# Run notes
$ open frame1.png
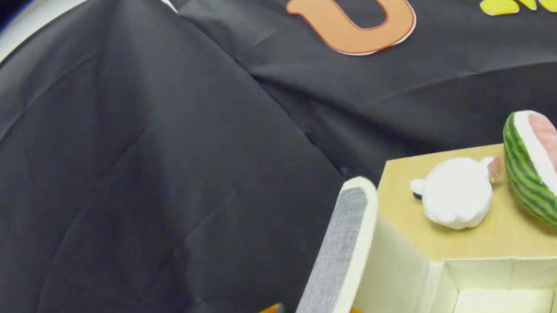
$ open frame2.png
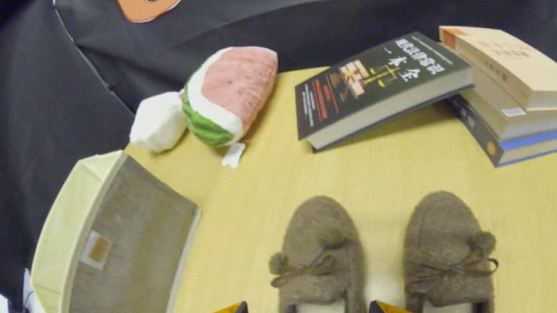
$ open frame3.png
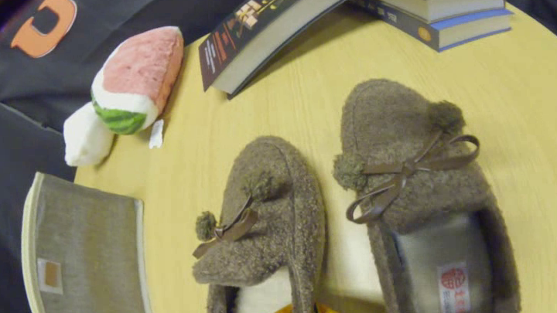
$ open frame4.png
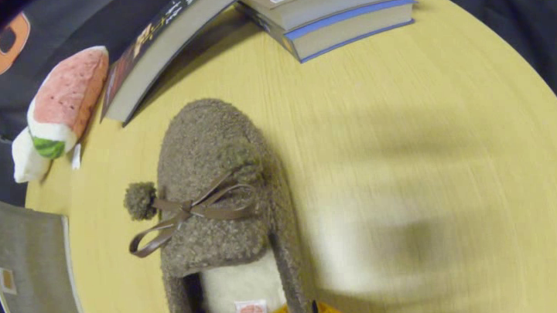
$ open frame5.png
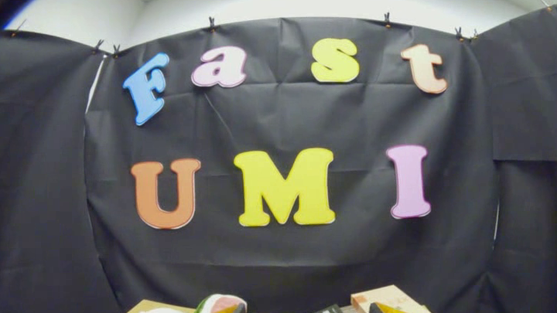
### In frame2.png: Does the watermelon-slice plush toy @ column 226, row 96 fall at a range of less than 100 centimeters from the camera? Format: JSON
{"estimate": true}

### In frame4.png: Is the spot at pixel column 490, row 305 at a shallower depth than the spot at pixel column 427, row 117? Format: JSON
{"estimate": true}

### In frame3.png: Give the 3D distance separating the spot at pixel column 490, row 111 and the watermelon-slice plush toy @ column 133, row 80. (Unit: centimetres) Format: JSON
{"estimate_cm": 46.1}

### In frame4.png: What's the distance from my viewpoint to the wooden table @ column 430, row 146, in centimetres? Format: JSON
{"estimate_cm": 16.9}

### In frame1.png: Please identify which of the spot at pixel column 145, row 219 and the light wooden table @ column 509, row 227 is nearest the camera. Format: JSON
{"estimate": "light wooden table @ column 509, row 227"}

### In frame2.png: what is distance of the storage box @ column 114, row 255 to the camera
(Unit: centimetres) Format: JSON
{"estimate_cm": 21.9}

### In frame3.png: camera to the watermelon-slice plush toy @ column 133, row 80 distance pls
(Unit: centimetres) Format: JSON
{"estimate_cm": 32.8}

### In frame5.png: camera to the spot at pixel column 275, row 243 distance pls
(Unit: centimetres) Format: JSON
{"estimate_cm": 85.9}

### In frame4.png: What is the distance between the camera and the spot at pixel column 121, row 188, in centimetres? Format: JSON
{"estimate_cm": 26.3}

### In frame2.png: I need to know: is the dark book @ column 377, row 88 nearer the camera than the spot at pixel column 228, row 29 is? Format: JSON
{"estimate": true}

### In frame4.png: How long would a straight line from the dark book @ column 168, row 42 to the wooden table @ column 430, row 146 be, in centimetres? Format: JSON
{"estimate_cm": 30.5}

